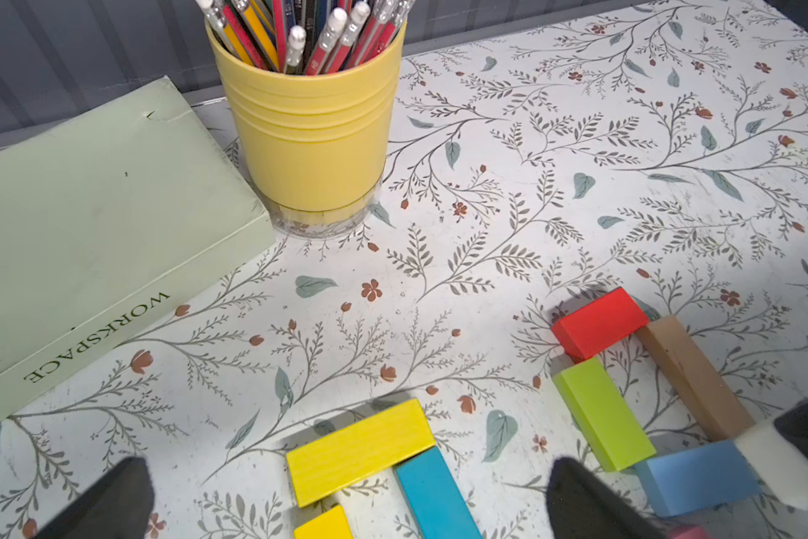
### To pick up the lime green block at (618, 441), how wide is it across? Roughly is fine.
I'd say 3 centimeters.

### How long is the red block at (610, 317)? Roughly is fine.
Around 6 centimeters long.

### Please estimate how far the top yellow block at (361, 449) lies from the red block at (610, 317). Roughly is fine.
Around 20 centimeters, point to point.

